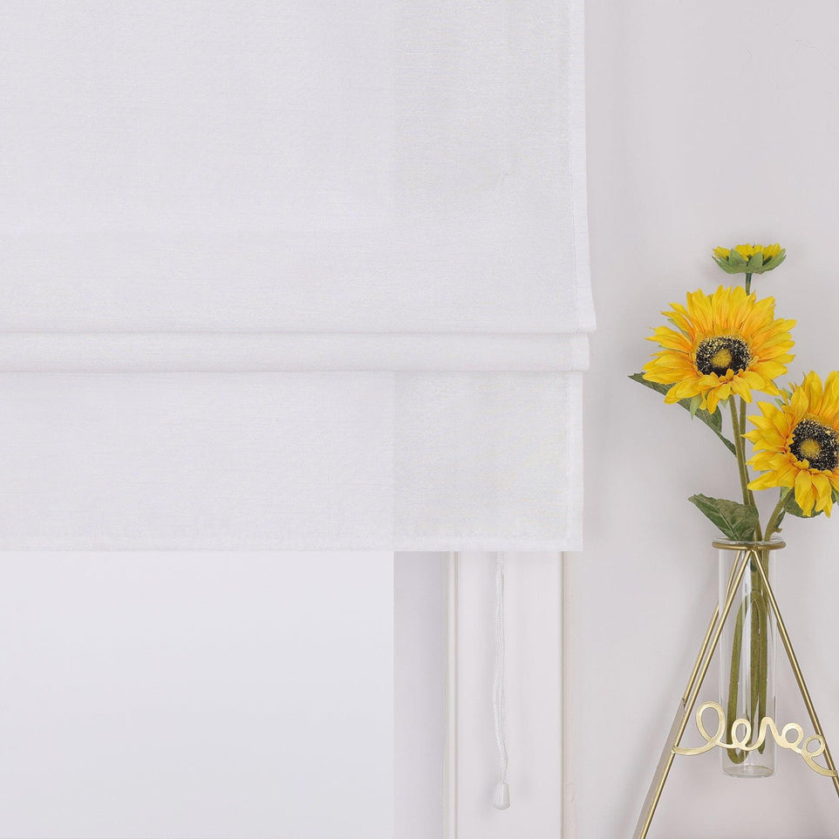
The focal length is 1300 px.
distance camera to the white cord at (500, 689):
86.3 cm
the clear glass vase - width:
3.4 cm
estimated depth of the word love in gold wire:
81.3 cm
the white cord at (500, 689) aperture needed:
0.8 cm
